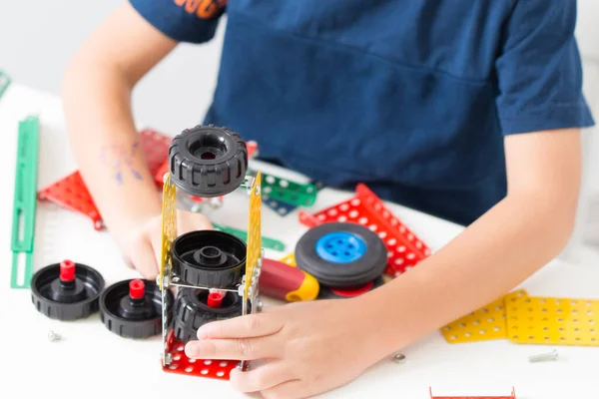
Q: Distance of the red construction piece at (378,224) from the lens?
A: Roughly 1088 mm
Q: depth of the metal construction toy
A: Roughly 918 mm
Q: What is the distance between the camera and the point at (123,262)?
A: Roughly 1034 mm
Q: From the camera, how far is the point at (438,315)?
A: Roughly 992 mm
Q: What depth would a depth sensor at the camera report for the point at (382,36)?
A: Roughly 1135 mm
Q: What's the camera's distance to the point at (520,300)?
A: Roughly 1041 mm
